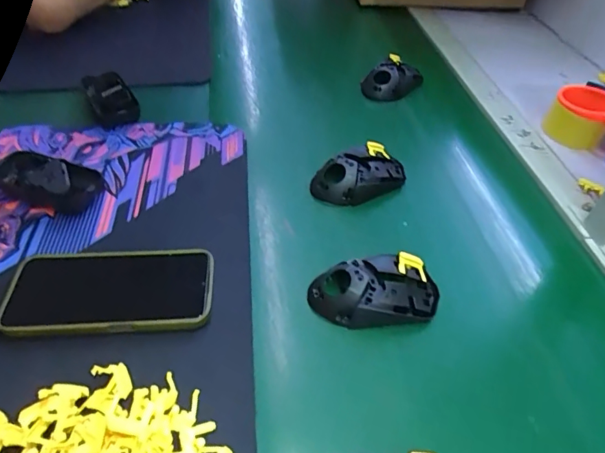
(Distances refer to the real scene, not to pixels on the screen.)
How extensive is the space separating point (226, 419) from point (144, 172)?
30.5 cm

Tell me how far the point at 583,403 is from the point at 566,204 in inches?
8.95

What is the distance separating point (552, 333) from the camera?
528mm

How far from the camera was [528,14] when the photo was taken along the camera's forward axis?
3.174 ft

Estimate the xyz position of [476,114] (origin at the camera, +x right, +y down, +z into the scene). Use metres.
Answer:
(0.251, -0.161, 0.680)

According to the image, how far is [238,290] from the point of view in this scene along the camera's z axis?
16.68 inches

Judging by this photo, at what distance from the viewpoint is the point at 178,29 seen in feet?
3.44

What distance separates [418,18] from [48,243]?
78.2 centimetres

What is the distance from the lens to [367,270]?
425 mm

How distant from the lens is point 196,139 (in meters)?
0.58

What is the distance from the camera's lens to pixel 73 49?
849 mm

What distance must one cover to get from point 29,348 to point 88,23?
2.297 feet

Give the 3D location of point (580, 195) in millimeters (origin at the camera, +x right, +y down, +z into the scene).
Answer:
(332, -37, 562)

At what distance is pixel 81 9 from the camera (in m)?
0.84

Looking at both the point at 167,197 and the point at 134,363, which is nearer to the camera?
the point at 134,363

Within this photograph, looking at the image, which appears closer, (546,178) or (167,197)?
(167,197)

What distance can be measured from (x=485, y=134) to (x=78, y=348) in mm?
552

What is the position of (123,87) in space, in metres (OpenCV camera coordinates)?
(-0.231, -0.179, 0.606)

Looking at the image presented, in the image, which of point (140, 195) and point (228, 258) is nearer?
point (228, 258)

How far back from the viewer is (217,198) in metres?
0.51

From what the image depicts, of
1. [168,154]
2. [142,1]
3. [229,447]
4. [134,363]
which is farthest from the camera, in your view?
[142,1]

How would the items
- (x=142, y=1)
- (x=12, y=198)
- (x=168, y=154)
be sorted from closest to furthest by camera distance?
(x=12, y=198), (x=168, y=154), (x=142, y=1)

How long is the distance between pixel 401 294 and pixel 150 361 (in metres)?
0.21
